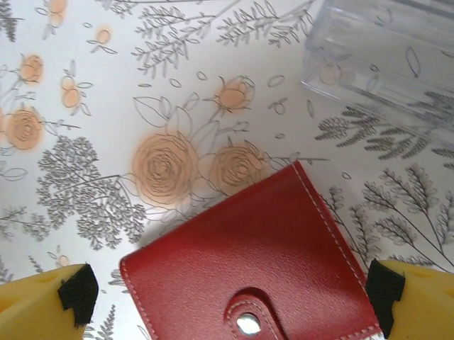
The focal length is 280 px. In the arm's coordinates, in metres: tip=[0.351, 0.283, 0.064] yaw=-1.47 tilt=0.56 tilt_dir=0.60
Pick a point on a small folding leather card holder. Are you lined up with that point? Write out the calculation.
Small folding leather card holder: pixel (262, 267)
Spot straight below the gripper: (251, 253)
Gap right in the image ~ 0.004 m
Gap up in the image ~ -0.005 m
Image right, in the arm's axes = (cos(yaw), sin(yaw)) = (cos(-1.47), sin(-1.47)) = (0.101, -0.995)
Image up, in the arm's axes = (-sin(yaw), cos(yaw)) = (0.995, 0.101)
Move = gap right * image right + gap up * image up = 0.004 * (0.101, -0.995) + (-0.005) * (0.995, 0.101) = (-0.005, -0.004) m
New position = tip + move = (0.351, 0.283) + (-0.005, -0.004) = (0.346, 0.279) m
Length of the move = sqrt((-0.005)**2 + (-0.004)**2) = 0.006 m
Lined up (within 0.02 m)? 0.006 < 0.02, so yes
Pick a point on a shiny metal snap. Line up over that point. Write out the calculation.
Shiny metal snap: pixel (248, 324)
Spot straight below the gripper: (251, 253)
Gap right in the image ~ -0.001 m
Gap up in the image ~ -0.030 m
Image right, in the arm's axes = (cos(yaw), sin(yaw)) = (cos(-1.47), sin(-1.47)) = (0.101, -0.995)
Image up, in the arm's axes = (-sin(yaw), cos(yaw)) = (0.995, 0.101)
Move = gap right * image right + gap up * image up = -0.001 * (0.101, -0.995) + (-0.030) * (0.995, 0.101) = (-0.030, -0.002) m
New position = tip + move = (0.351, 0.283) + (-0.030, -0.002) = (0.321, 0.281) m
Length of the move = sqrt((-0.030)**2 + (-0.002)**2) = 0.030 m
Already lined up (within 0.02 m)? 0.030 >= 0.02, so no
